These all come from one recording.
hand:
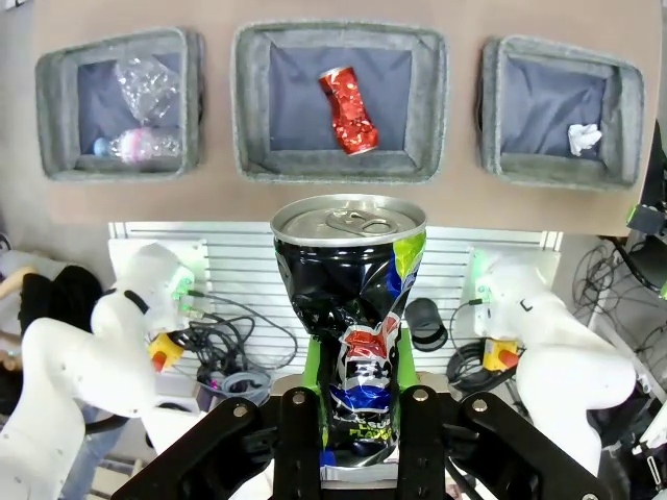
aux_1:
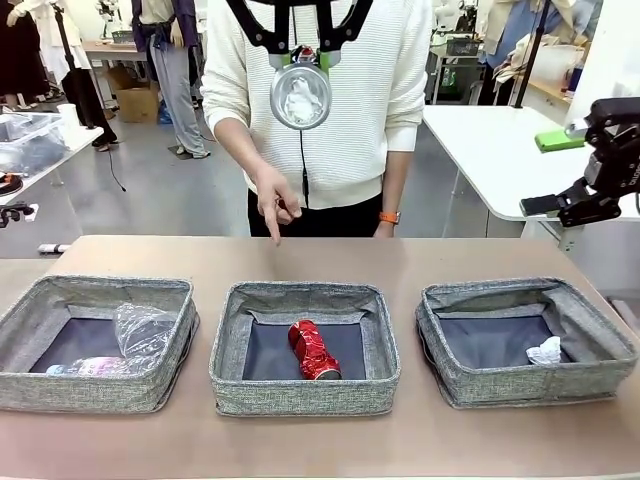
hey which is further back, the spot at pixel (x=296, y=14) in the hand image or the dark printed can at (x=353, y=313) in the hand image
the spot at pixel (x=296, y=14) in the hand image
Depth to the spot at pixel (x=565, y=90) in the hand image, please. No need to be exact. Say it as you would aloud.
fifty-one centimetres
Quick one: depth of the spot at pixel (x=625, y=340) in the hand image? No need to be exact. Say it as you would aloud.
one hundred eighty-seven centimetres
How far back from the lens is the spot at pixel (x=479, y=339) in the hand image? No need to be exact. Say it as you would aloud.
ninety centimetres
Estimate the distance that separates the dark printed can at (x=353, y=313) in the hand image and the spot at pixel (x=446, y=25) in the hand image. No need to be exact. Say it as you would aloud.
fifty-four centimetres
